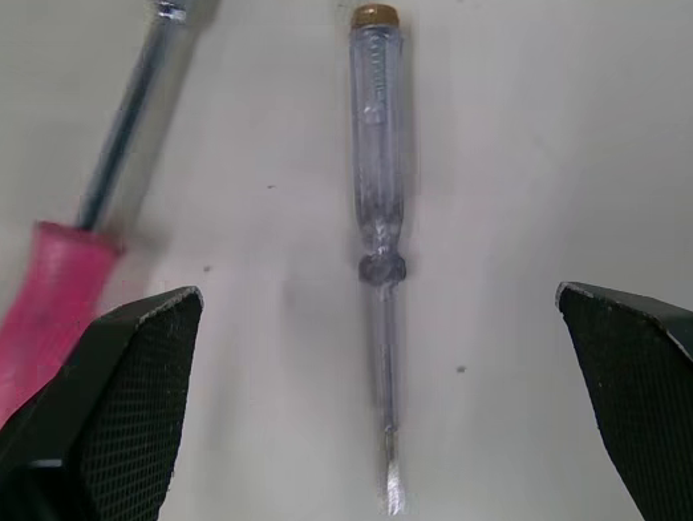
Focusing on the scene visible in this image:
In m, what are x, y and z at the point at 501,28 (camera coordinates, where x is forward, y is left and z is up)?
(0.133, -0.039, 0.059)

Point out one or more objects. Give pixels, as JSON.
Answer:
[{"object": "clear-handled tester screwdriver", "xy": [377, 140]}]

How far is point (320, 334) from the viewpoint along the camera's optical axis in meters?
0.124

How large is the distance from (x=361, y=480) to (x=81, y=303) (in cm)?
7.6

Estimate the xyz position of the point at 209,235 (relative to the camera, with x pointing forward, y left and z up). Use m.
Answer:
(0.121, 0.032, 0.006)

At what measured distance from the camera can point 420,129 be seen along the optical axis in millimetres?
128

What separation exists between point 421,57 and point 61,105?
8.5 centimetres

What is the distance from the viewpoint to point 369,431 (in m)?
0.125

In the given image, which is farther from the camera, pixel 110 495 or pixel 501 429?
pixel 501 429

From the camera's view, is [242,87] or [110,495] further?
[242,87]

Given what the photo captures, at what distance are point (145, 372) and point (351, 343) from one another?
0.198ft

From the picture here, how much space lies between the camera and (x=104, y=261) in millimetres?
113

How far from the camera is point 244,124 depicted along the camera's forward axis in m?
0.123

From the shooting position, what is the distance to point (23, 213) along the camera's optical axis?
0.376ft

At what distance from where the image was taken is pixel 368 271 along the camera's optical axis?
126 millimetres

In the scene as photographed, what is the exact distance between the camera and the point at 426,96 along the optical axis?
129 millimetres

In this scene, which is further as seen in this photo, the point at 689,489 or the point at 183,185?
the point at 183,185
